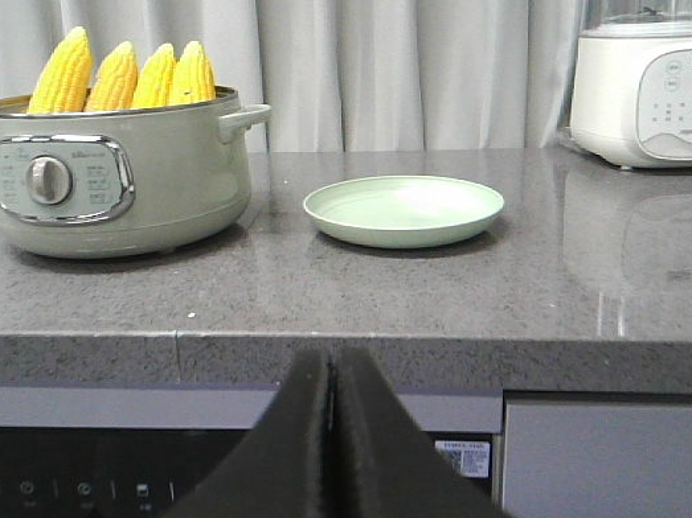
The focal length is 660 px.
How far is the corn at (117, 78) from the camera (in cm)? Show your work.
Actual size ≈ 4.1 cm
Opposite edges: (97, 73), (136, 84)
Size in the image = √((136 - 97)² + (84 - 73)²) = 41 px
Distance from the camera = focal length · actual size / size in the image = 660 · 4.1 / 41 = 66.0 cm
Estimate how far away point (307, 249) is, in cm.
59.7
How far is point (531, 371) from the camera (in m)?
0.43
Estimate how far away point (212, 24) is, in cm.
100.4
